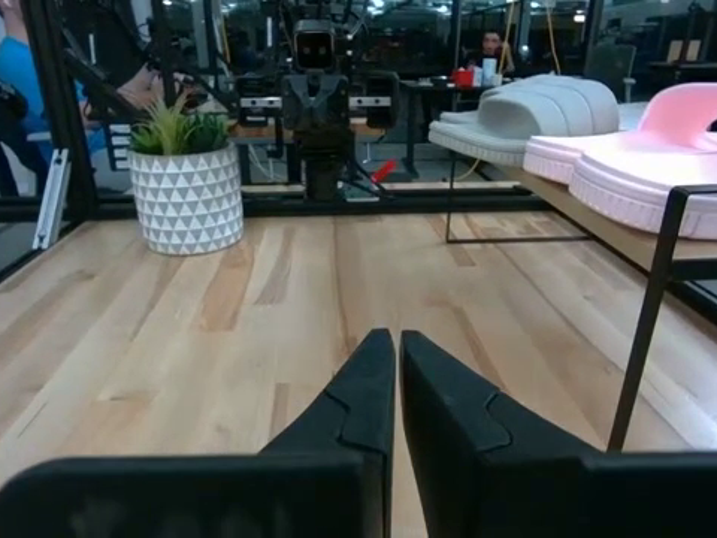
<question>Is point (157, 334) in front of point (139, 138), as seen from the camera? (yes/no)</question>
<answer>yes</answer>
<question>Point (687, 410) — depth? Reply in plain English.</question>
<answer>Roughly 13.8 inches.</answer>
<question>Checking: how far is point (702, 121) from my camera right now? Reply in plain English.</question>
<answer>It's roughly 14.4 inches from the lens.</answer>
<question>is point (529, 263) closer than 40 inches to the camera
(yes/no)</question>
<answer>yes</answer>
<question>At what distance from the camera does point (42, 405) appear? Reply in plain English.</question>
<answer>Depth: 14.0 inches.</answer>
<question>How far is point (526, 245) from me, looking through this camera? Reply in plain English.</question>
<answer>Approximately 25.2 inches.</answer>
